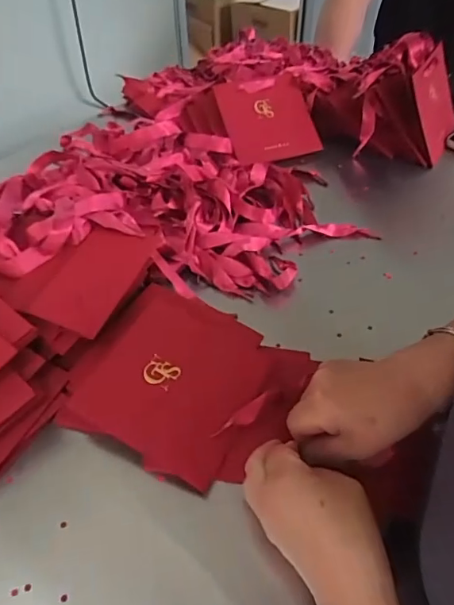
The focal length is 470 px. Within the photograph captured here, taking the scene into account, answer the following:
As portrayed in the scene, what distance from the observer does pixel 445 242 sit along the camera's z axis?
768mm

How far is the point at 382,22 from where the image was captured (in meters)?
1.23

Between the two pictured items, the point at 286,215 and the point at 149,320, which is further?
the point at 286,215

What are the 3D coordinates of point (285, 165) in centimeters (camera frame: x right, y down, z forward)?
(9.1, -21.4, 72.8)

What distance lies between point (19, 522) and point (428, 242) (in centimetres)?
69.4

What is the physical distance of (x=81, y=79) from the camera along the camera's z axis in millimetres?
1399

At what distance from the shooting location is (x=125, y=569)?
35.8 cm

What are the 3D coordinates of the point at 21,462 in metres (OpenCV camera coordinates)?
(-0.182, 0.141, 0.412)

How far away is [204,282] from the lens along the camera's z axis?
55.7cm

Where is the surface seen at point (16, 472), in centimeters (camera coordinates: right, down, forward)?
(-18.4, 14.8, 40.7)

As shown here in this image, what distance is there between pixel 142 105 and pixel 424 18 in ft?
2.90

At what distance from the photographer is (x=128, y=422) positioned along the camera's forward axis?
404 mm

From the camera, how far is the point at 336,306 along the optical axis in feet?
2.64

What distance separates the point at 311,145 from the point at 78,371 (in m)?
0.51

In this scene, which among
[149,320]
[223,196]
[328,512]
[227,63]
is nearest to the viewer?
[328,512]

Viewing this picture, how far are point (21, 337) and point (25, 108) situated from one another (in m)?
1.17

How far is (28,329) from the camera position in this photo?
0.41 m

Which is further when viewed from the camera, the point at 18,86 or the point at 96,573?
the point at 18,86

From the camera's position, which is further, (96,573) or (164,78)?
(164,78)

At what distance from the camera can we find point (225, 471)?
0.40 meters

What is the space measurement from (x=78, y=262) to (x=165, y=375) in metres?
0.15

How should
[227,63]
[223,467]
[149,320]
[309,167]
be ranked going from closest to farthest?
[223,467]
[149,320]
[309,167]
[227,63]

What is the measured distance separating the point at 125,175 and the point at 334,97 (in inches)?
15.33
